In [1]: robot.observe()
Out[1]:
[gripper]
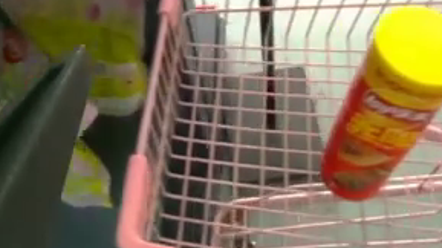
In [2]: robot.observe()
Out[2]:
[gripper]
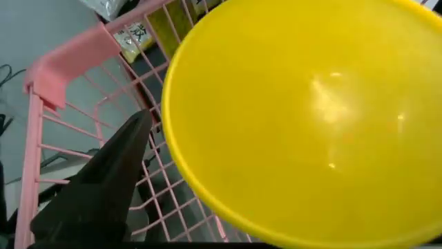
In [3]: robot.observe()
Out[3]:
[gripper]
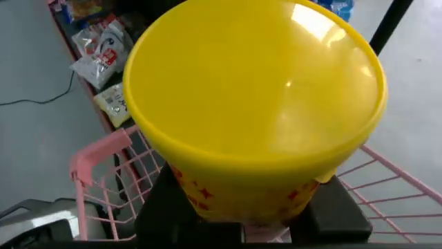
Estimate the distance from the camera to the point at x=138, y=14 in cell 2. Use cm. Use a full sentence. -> The range from the camera to the point at x=138, y=14 in cell 2 is 21 cm.
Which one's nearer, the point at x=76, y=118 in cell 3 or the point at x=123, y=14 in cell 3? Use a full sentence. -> Out of the point at x=76, y=118 in cell 3 and the point at x=123, y=14 in cell 3, closest to the camera is the point at x=123, y=14 in cell 3.
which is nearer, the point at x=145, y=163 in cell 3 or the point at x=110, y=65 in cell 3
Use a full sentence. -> Checking the point at x=145, y=163 in cell 3 against the point at x=110, y=65 in cell 3, the one with less depth is the point at x=145, y=163 in cell 3.
